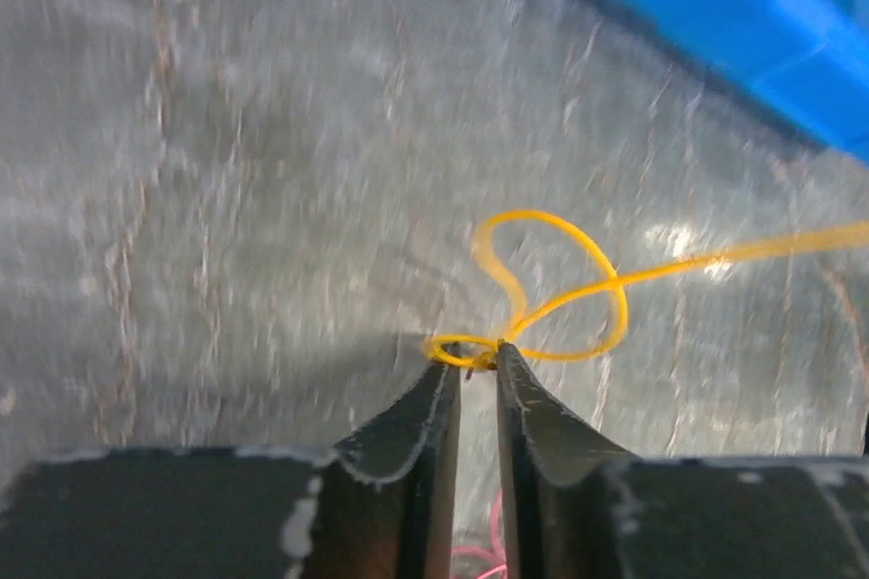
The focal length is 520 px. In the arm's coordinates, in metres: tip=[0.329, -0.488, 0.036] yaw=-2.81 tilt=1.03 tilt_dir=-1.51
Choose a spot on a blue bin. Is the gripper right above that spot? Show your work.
Blue bin: pixel (865, 66)
Where the gripper would land: (452, 356)
Error right in the image ≈ 0.136 m
Error up in the image ≈ 0.102 m
Image right, in the arm's axes = (cos(yaw), sin(yaw)) = (cos(-2.81), sin(-2.81)) = (-0.946, -0.326)
Image up, in the arm's axes = (-sin(yaw), cos(yaw)) = (0.326, -0.946)
Move = error right × image right + error up × image up = 0.136 × (-0.946, -0.326) + 0.102 × (0.326, -0.946) = (-0.095, -0.141) m
Goal = tip + move = (0.329, -0.488) + (-0.095, -0.141) = (0.234, -0.629) m
Length of the move = √((-0.095)² + (-0.141)²) = 0.170 m
Lined up (within 0.02 m)? 0.170 ≥ 0.02, so no
